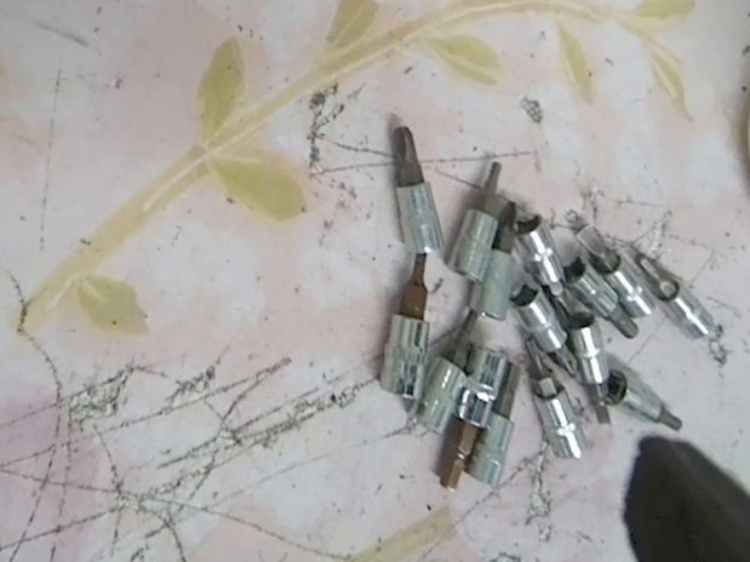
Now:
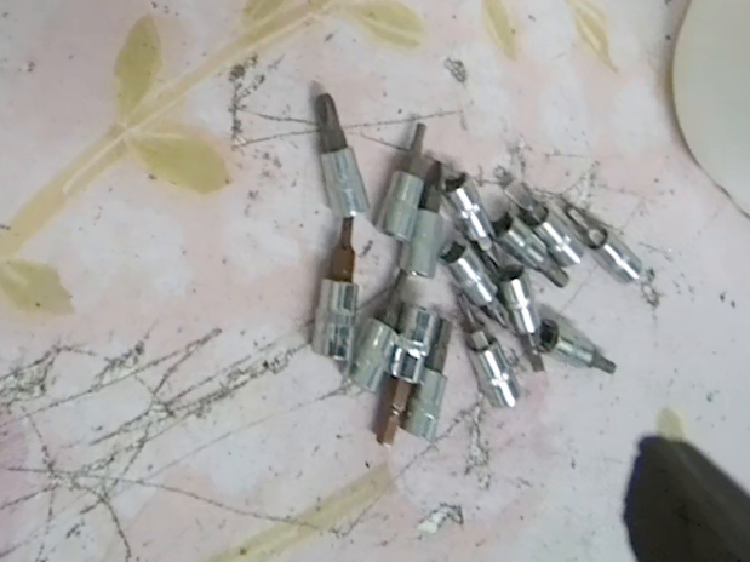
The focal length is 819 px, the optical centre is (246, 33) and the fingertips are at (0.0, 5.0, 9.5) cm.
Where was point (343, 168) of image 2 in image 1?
[418, 203]
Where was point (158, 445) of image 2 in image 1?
[224, 472]
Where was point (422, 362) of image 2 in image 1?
[490, 406]
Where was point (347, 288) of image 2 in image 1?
[417, 326]
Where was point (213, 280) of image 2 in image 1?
[285, 308]
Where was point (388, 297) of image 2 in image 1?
[457, 337]
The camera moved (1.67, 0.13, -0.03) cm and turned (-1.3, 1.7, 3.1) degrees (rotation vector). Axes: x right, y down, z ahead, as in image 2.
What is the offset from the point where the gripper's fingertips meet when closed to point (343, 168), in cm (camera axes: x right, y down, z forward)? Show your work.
Match in image 1: (418, 203)
Lens distortion: small
Without the rotation = (418, 203) rotated by (1.3, -1.7, -3.1) degrees = (400, 174)
Shift in x = 400 - 343 = 57 px
Pixels from centre = 400 - 246 = 154 px
Depth = (focal length * move right - pixels from centre * move ahead) / shift = (819 * 1.67 - 154 * (-0.03)) / 57 = (1367.73 - (-4.62)) / 57 = 1372.35 / 57 = 24.1 cm
Right of the camera: about 2.9 cm
Down from the camera: about 3.7 cm
From the fingertips = (right, down, depth) - fingertips = (2.9, 3.7, 24.1) - (0.0, 5.0, 9.5) = (2.9, -1.3, 14.6) cm
Would the fingertips close on that exact spot? no
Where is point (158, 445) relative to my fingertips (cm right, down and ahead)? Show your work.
Match in image 1: (224, 472)
Lens distortion: small
Without the rotation = (224, 472) rotated by (1.3, -1.7, -3.1) degrees = (223, 450)
Shift in x = 223 - 158 = 65 px
Pixels from centre = 223 - 246 = -23 px
Depth = (focal length * move right - pixels from centre * move ahead) / shift = (819 * 1.67 - (-23) * (-0.03)) / 65 = (1367.73 - 0.69) / 65 = 1367.04 / 65 = 21.0 cm
Right of the camera: about -2.3 cm
Down from the camera: about 10.0 cm
From the fingertips = (right, down, depth) - fingertips = (-2.3, 10.0, 21.0) - (0.0, 5.0, 9.5) = (-2.3, 5.0, 11.5) cm
Would the fingertips close on that exact spot? no
